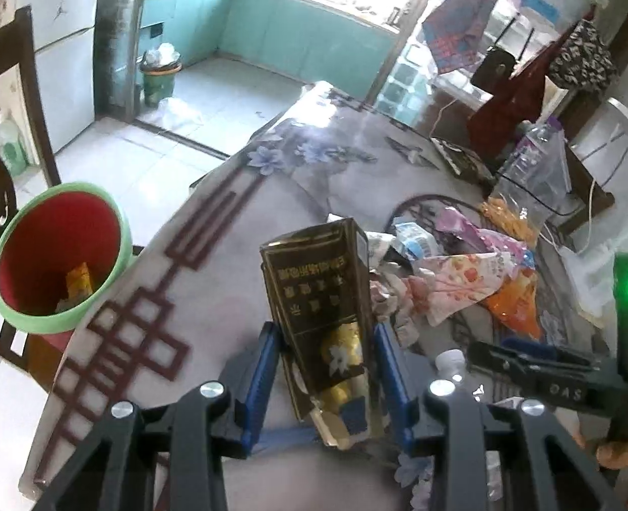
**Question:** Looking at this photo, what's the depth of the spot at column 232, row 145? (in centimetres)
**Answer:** about 161.3cm

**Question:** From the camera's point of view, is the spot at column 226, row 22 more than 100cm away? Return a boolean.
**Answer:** true

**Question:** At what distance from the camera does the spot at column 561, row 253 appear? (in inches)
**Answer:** about 24.2in

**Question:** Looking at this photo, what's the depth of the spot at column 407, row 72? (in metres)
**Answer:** about 1.009m

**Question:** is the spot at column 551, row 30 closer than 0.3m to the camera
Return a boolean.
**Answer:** false

